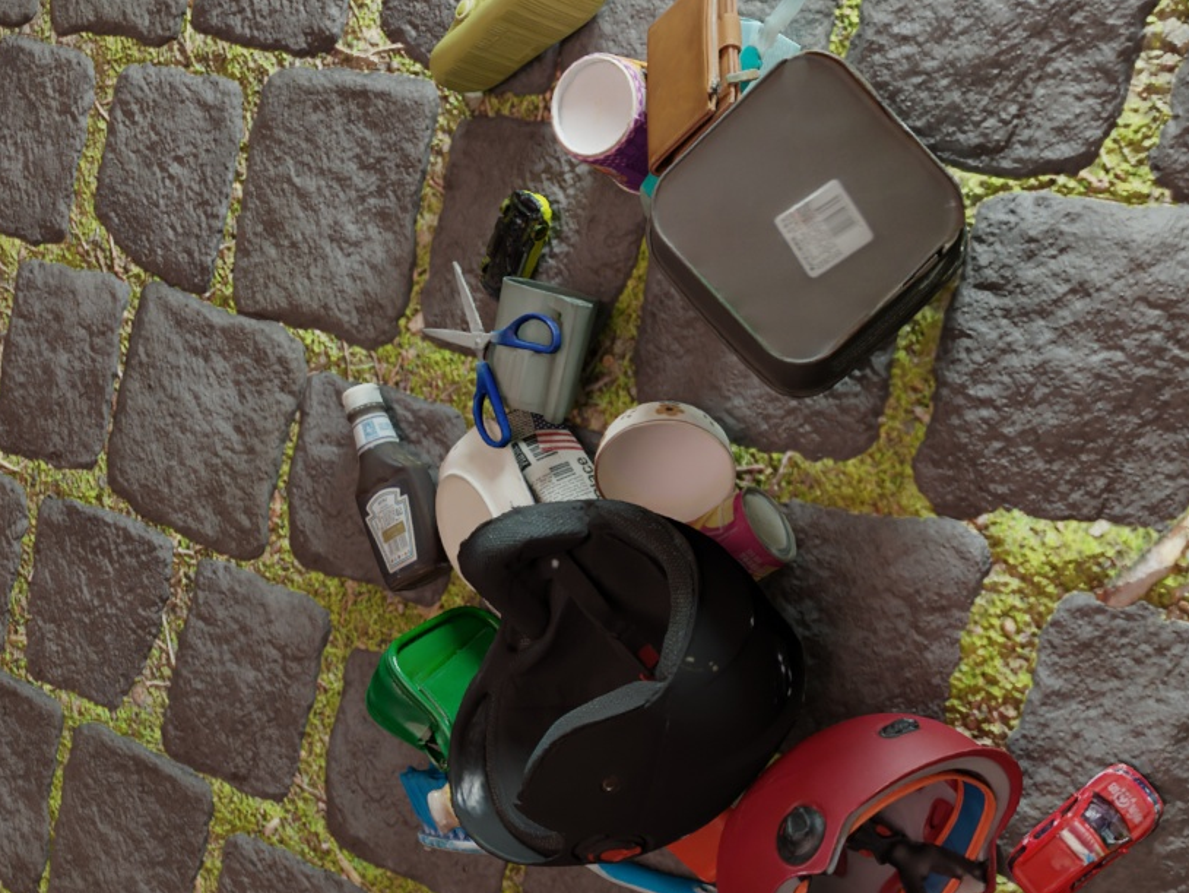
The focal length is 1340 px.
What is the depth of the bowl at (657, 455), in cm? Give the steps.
Edge pixels: (594, 464), (735, 464)
True size ≈ 11.4 cm
Size in the image = 735 - 594 = 141 px
Distance from the camera = focal length × true size / size in the image = 1340 × 11.4 / 141 = 108.3 cm
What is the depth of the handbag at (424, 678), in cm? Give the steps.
Edge pixels: (486, 610), (431, 761)
True size ≈ 14.0 cm
Size in the image = √((486 - 431)² + (761 - 610)²) = 161 px
Distance from the camera = focal length × true size / size in the image = 1340 × 14.0 / 161 = 116.5 cm
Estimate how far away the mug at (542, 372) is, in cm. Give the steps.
Edge pixels: (554, 285), (517, 410)
True size ≈ 11.0 cm
Size in the image = √((554 - 517)² + (410 - 285)²) = 130 px
Distance from the camera = focal length × true size / size in the image = 1340 × 11.0 / 130 = 113.4 cm
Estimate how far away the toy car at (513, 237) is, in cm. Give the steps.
Edge pixels: (534, 191), (495, 297)
True size ≈ 9.9 cm
Size in the image = √((534 - 495)² + (297 - 191)²) = 113 px
Distance from the camera = focal length × true size / size in the image = 1340 × 9.9 / 113 = 117.4 cm
